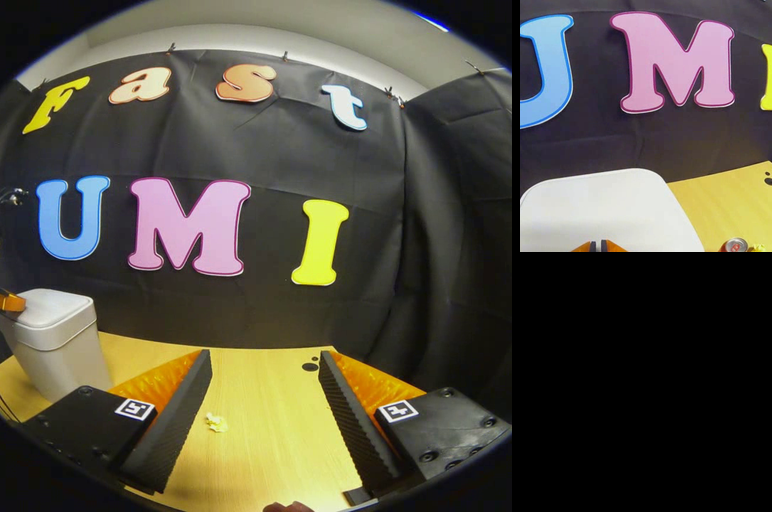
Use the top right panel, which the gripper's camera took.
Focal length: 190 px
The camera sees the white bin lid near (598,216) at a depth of 17.0 cm.
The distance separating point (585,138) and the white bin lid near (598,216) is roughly 33.5 cm.
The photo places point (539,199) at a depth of 19.7 cm.
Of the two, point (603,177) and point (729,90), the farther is point (729,90).
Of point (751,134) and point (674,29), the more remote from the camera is point (751,134).
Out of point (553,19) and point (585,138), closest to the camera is point (553,19).
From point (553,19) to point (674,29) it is 29.3 cm.
